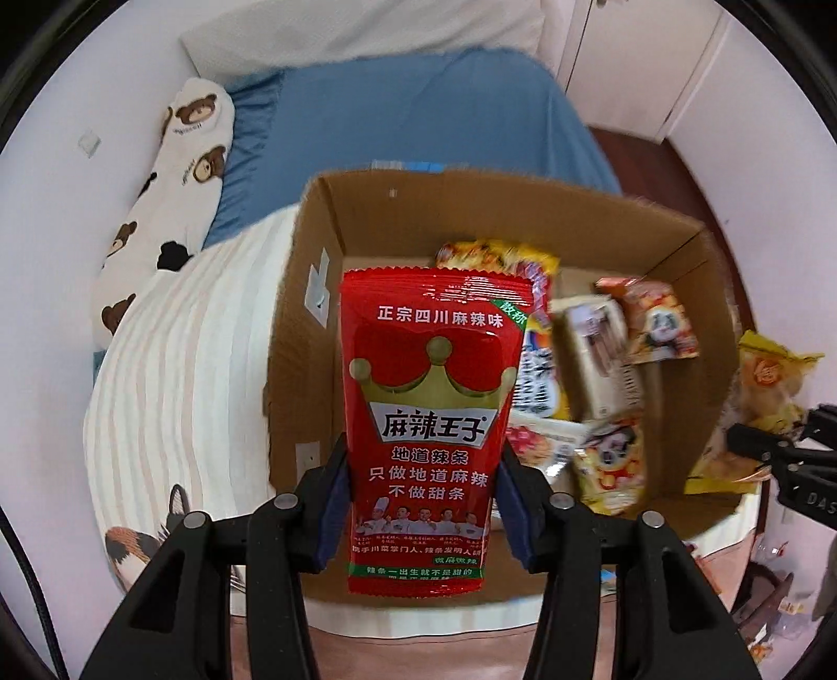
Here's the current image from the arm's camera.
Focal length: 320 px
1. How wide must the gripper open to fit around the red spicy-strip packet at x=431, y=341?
Roughly 49 mm.
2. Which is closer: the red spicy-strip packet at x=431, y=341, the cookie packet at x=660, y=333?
The red spicy-strip packet.
